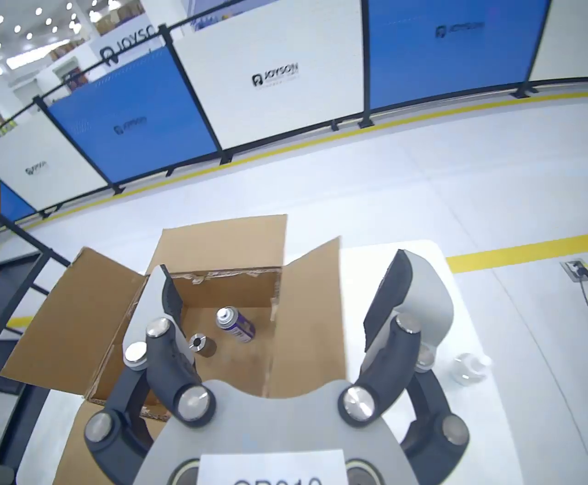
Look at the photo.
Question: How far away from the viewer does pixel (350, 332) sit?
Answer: 435 millimeters

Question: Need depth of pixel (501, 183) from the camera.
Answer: 1346 millimeters

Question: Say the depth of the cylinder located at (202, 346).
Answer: 448 millimeters

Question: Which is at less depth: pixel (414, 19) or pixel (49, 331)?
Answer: Pixel (49, 331)

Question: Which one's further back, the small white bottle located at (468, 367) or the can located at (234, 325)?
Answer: The can

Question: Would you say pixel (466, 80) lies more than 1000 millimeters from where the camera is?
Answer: Yes

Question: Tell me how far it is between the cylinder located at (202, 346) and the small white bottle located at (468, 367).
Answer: 444 millimeters

